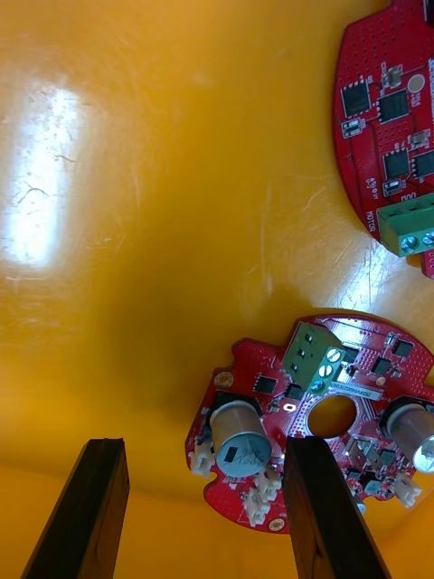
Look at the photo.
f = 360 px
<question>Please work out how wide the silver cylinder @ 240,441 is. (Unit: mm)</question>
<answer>Around 15 millimetres, I'd say.</answer>
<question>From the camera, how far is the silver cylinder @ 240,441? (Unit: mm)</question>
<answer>Maybe 98 millimetres.</answer>
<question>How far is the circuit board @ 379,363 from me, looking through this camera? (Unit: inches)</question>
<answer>The depth is 4.6 inches.</answer>
